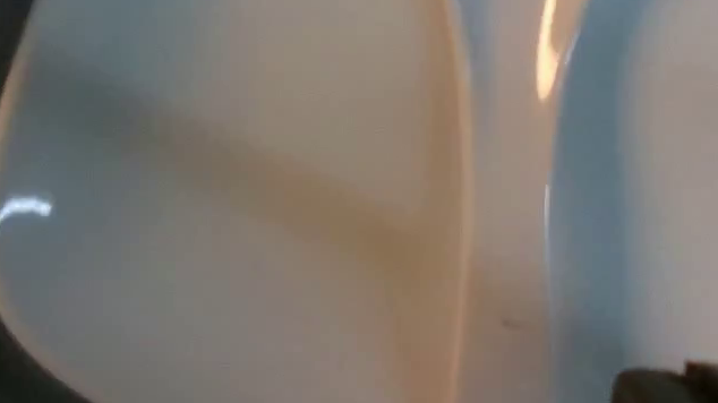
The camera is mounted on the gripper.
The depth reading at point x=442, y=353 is 19.5 centimetres.
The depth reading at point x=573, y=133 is 18.4 centimetres.
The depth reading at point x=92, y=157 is 18.8 centimetres.
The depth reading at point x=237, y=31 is 17.8 centimetres.
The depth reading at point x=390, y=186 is 18.7 centimetres.
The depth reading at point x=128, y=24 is 18.1 centimetres.
